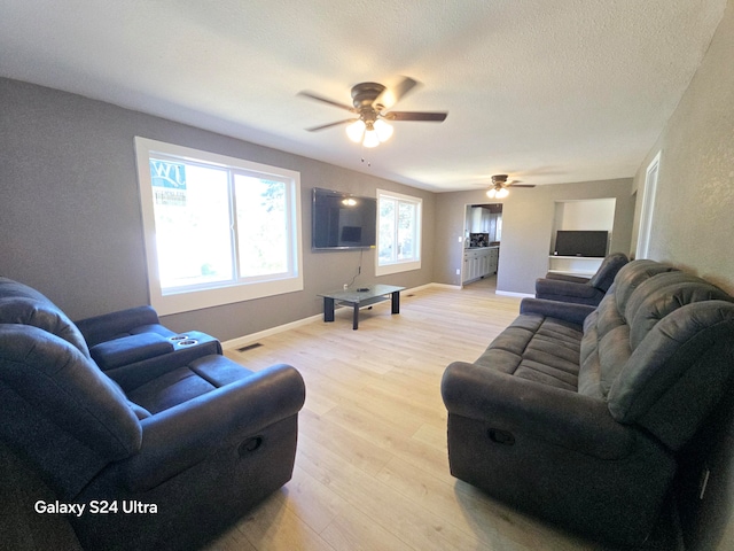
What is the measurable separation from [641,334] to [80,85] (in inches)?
145

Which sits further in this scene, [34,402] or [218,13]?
[218,13]

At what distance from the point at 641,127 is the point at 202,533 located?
4275mm

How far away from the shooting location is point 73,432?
86 cm

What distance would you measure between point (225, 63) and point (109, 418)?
1977 mm

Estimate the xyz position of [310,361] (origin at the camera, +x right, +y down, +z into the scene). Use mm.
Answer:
(-581, 875, 2977)

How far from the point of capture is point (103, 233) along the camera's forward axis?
239cm

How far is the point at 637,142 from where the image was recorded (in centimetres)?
311

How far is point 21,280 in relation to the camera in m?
2.05

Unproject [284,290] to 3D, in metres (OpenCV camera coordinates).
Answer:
(-1.09, 0.21, 3.88)

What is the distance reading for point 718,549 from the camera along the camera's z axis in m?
0.87

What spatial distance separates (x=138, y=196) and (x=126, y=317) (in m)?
1.09

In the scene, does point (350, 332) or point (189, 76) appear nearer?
point (189, 76)

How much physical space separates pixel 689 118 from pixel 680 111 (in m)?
0.37

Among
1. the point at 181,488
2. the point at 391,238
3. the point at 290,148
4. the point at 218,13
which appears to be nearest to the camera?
the point at 181,488

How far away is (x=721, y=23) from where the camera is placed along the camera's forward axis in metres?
1.39

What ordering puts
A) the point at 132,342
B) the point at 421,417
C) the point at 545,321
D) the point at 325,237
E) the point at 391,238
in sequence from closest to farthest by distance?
1. the point at 132,342
2. the point at 421,417
3. the point at 545,321
4. the point at 325,237
5. the point at 391,238

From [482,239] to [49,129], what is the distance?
824 cm

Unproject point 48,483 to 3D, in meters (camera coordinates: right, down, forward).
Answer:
(-1.00, 0.66, 0.92)

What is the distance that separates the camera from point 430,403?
225 centimetres

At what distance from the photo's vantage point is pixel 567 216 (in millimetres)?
5938

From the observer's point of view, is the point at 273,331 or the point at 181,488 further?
the point at 273,331

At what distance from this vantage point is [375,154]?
12.4 ft
